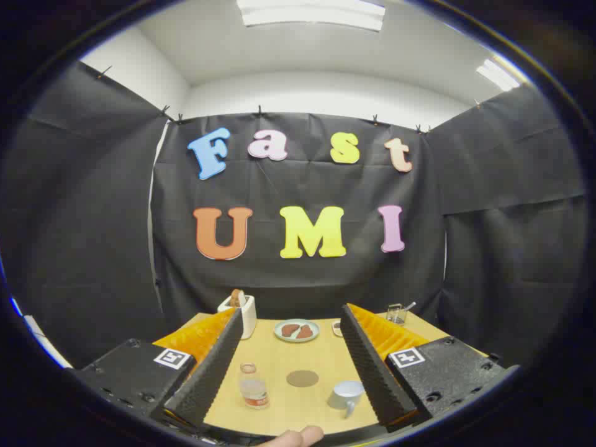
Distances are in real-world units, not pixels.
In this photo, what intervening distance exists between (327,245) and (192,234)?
2.392 feet

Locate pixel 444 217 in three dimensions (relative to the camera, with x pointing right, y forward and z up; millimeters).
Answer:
(1010, 1136, 59)

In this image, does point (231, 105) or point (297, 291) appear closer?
point (297, 291)

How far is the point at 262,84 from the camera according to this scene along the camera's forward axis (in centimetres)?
120.1

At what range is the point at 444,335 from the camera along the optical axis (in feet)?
1.806

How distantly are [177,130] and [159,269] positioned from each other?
1030mm

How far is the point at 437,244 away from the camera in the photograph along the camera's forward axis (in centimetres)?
111.1

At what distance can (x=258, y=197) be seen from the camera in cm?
106.2

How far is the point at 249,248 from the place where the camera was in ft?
3.321

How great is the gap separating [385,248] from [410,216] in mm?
294

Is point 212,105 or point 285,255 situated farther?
point 212,105

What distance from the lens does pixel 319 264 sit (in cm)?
103.5

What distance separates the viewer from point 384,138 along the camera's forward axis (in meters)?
1.207

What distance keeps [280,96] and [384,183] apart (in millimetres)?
1010

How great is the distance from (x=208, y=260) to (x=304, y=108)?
1.272 meters

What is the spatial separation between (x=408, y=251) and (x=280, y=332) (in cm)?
89.5

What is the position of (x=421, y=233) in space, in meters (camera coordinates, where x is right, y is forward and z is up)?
(0.788, 1.124, -0.062)

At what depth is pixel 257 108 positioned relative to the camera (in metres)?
1.171

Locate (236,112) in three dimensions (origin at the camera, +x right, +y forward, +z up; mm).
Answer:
(-407, 1154, 877)

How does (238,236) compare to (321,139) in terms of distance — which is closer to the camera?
(238,236)

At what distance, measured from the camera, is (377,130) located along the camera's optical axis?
1215 mm
